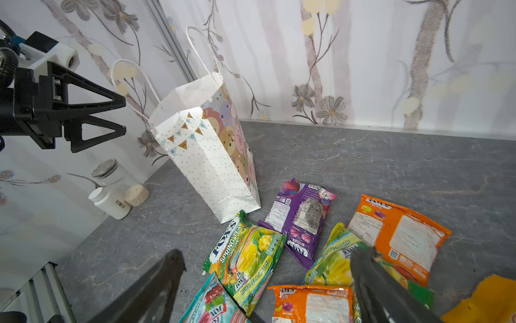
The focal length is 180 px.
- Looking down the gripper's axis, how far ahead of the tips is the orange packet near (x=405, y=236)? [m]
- 0.147 m forward.
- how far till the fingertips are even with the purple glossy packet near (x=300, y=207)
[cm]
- Roughly 22.9 cm ahead of the tips.
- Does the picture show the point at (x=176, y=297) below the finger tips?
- Yes.
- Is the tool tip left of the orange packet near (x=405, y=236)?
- Yes.
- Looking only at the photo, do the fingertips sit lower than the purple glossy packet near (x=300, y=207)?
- Yes.
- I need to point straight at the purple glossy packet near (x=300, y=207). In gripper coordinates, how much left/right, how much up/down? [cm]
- Move 7.7 cm right and 17.4 cm down.
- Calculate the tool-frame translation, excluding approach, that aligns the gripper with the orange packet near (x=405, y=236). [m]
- Move the gripper 0.233 m right and 0.158 m down.
